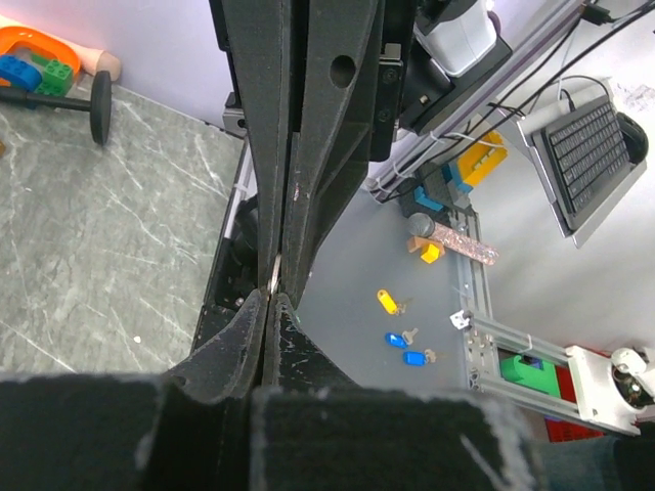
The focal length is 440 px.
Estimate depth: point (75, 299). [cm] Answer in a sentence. The depth of point (75, 299) is 54.9cm.
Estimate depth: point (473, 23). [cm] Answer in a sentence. The depth of point (473, 23) is 38.8cm.
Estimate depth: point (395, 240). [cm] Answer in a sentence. The depth of point (395, 240) is 90.9cm.
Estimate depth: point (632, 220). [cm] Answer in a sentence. The depth of point (632, 220) is 128.0cm.
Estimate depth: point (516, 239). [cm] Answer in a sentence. The depth of point (516, 239) is 136.0cm.
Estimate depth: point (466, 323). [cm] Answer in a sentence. The depth of point (466, 323) is 87.9cm.
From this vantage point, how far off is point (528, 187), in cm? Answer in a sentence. The distance from the camera to point (528, 187) is 117.1cm.
